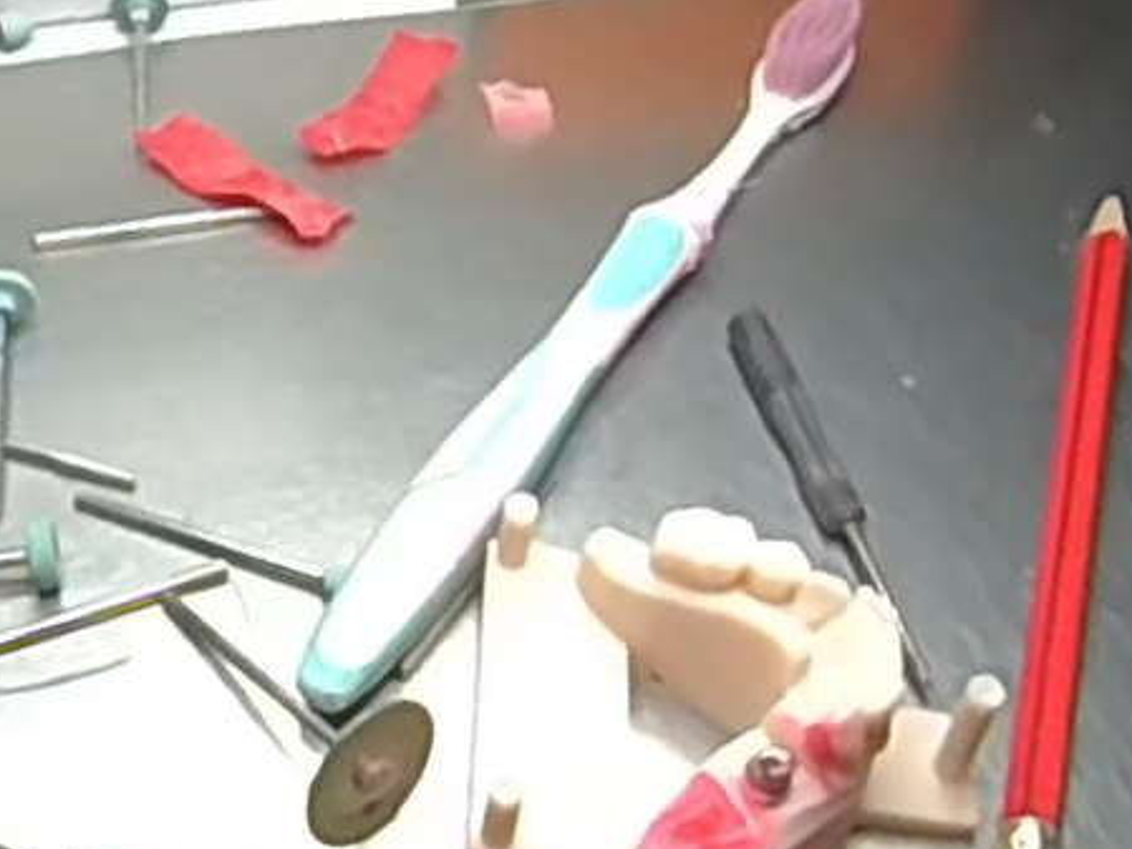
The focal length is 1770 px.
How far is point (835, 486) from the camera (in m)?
0.27
